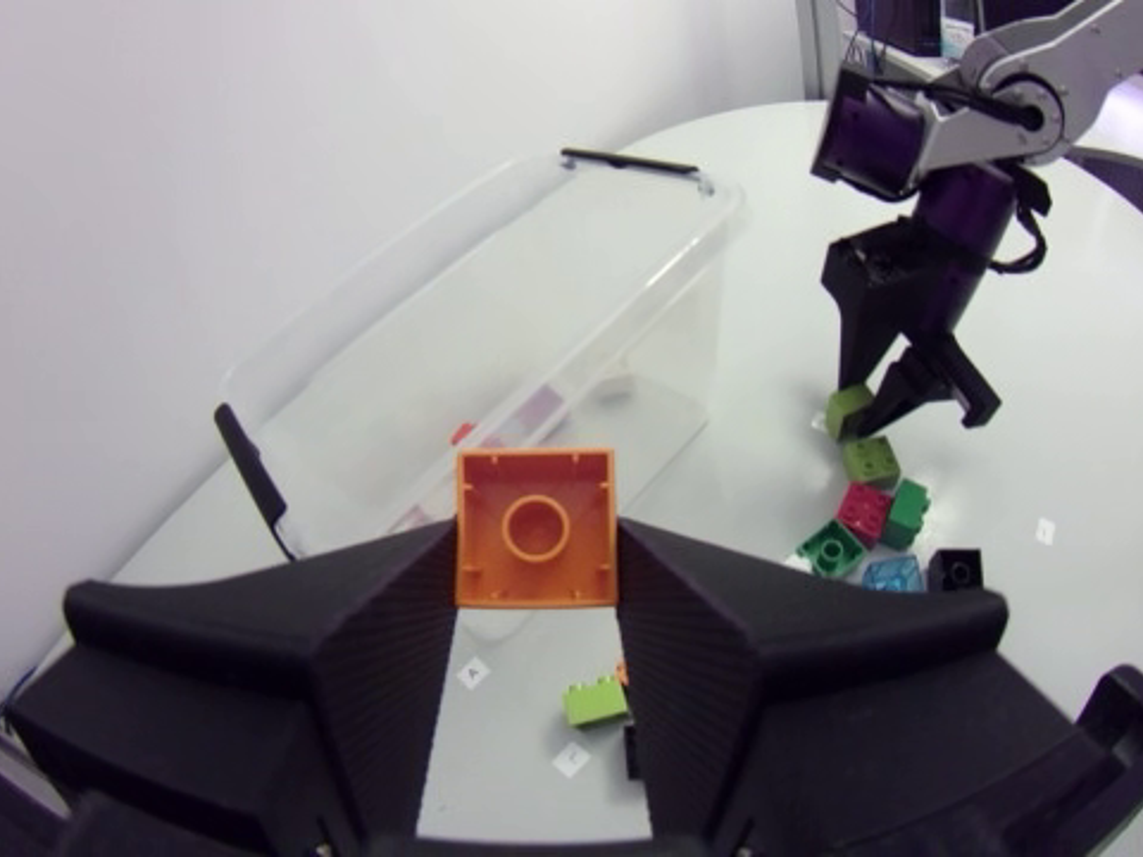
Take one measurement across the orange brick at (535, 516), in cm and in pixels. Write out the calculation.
Actual size ≈ 3.2 cm
Opposite edges: (535, 448), (535, 608)
Apparent size = 608 - 448 = 160 px
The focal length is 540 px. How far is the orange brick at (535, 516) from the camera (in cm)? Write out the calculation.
Distance = focal length * actual size / apparent size = 540 * 3.2 / 160 = 10.8 cm
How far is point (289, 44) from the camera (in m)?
0.41
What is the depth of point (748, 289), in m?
0.47
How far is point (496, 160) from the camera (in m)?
0.64
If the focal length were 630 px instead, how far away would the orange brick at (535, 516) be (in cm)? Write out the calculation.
Distance = focal length * actual size / apparent size = 630 * 3.2 / 160 = 12.6 cm
